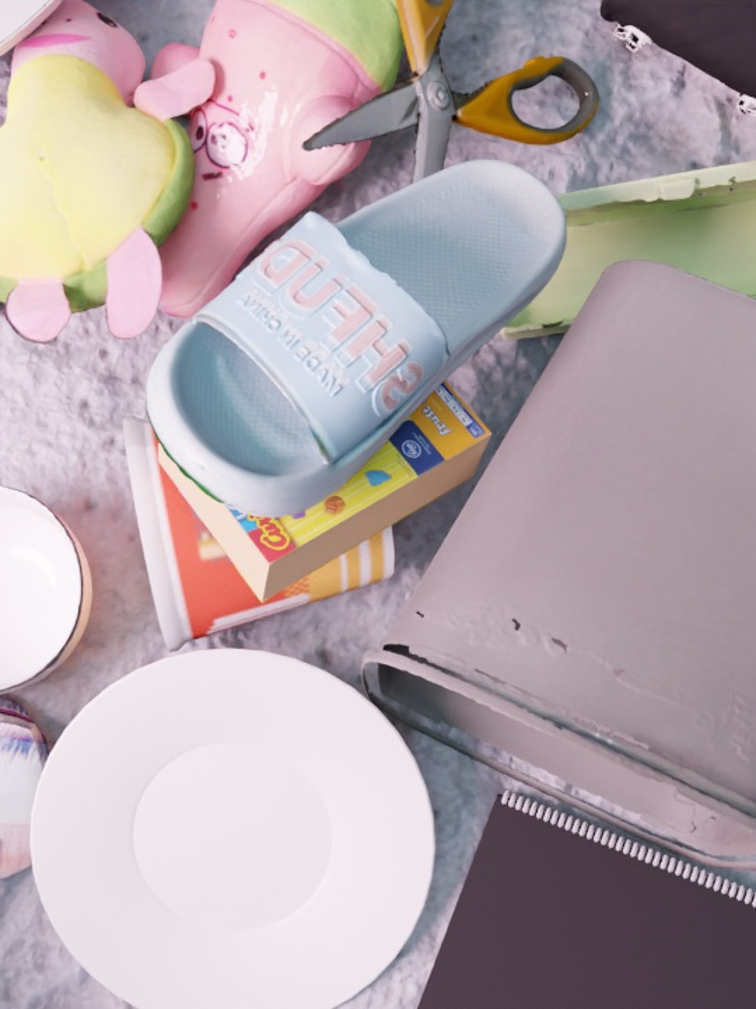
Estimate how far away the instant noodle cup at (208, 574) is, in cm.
67.4
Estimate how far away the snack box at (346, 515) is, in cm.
60.6
